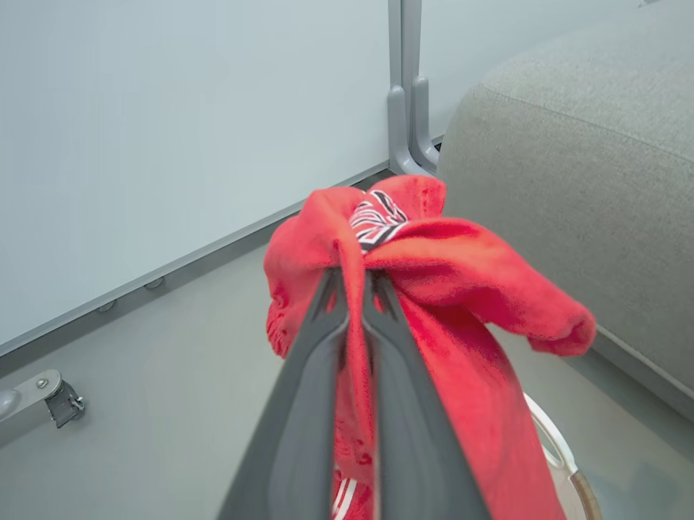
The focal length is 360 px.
Ranking the spot at pixel (510, 99) and the spot at pixel (338, 133) by depth, the farther comes out as the spot at pixel (338, 133).
Ranking the spot at pixel (16, 157) and the spot at pixel (139, 315) by depth, the farther comes out as the spot at pixel (139, 315).
Ranking the spot at pixel (258, 33) and the spot at pixel (92, 288) by depth, the farther comes out as the spot at pixel (92, 288).
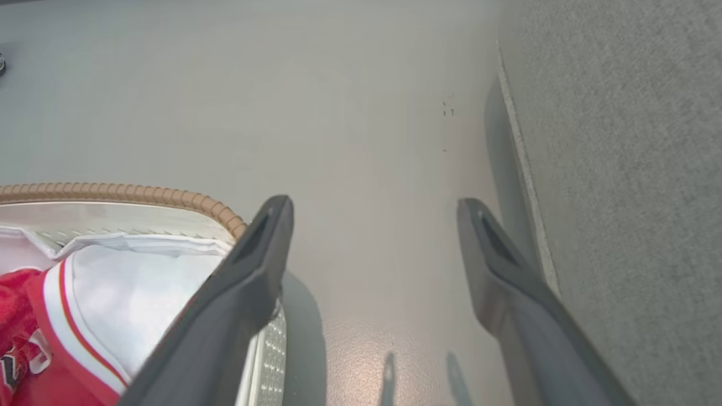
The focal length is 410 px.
Ranking the spot at pixel (143, 309) and the spot at pixel (504, 11) by depth, the farther comes out as the spot at pixel (504, 11).
Ranking the spot at pixel (172, 376) and the spot at pixel (58, 251) by depth, the farther comes out as the spot at pixel (58, 251).
Ranking the spot at pixel (60, 111) and the spot at pixel (630, 137) by depth, the farther comes out as the spot at pixel (60, 111).
